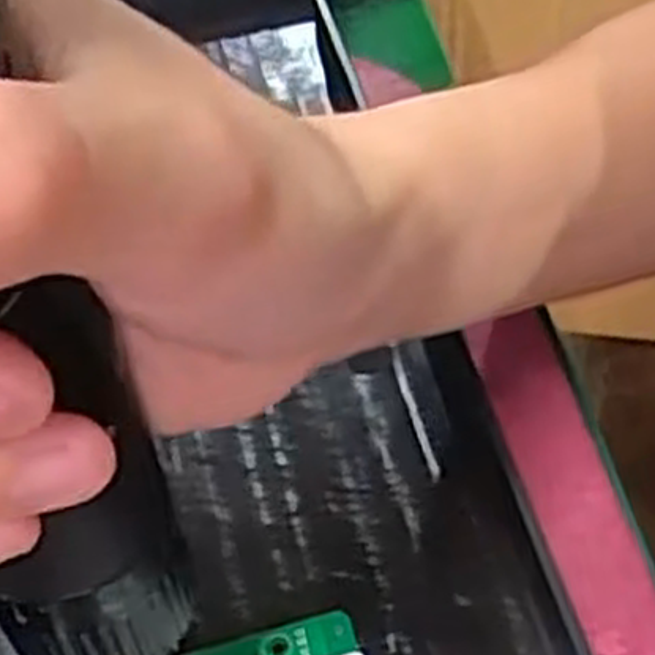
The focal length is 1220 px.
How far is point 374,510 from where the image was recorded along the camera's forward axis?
0.942 feet

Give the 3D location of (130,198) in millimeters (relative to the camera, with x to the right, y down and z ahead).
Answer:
(-21, -14, 140)

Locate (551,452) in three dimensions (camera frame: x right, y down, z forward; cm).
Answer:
(5.5, 3.1, 29.6)

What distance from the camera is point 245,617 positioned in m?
0.270

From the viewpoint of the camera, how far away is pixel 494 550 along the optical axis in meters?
0.279

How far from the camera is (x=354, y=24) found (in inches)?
16.21

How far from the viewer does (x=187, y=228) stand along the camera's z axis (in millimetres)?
151

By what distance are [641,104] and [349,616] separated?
139 millimetres

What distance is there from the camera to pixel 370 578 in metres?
0.277

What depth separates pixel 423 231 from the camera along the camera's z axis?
0.219 m

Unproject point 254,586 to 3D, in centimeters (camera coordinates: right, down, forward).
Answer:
(-1.6, 5.8, 27.5)

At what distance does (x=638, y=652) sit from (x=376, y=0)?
0.251 meters

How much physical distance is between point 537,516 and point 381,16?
0.203 m

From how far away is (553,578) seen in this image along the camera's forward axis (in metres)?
0.275

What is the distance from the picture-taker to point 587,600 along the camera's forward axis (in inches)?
10.67

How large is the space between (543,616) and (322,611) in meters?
0.049

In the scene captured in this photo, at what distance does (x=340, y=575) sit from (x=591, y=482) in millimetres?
65
